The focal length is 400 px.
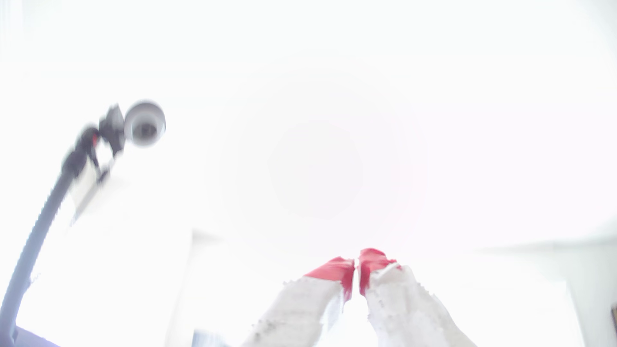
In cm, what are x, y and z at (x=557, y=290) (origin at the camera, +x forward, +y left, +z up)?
(80.5, -59.6, -28.0)

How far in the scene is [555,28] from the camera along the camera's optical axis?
0.402 metres

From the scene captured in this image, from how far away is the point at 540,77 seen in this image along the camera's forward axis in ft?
1.523

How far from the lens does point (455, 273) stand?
2.634 ft

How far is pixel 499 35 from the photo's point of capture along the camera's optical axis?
42.5 centimetres

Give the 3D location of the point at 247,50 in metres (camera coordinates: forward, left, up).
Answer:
(0.455, 0.093, 0.160)

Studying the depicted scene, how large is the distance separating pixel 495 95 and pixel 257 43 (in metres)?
0.326

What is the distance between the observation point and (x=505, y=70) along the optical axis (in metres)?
0.463

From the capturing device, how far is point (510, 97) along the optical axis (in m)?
0.495

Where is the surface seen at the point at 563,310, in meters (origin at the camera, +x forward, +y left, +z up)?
(0.785, -0.618, -0.334)

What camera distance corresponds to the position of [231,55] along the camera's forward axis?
45.8 centimetres

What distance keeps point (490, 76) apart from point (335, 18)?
22.0cm

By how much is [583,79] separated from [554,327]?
0.636 metres

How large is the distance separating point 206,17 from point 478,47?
1.108 feet

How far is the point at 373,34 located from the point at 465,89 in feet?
0.491

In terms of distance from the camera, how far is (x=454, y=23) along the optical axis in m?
0.420

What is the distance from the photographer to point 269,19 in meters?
0.426

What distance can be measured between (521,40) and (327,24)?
0.253m
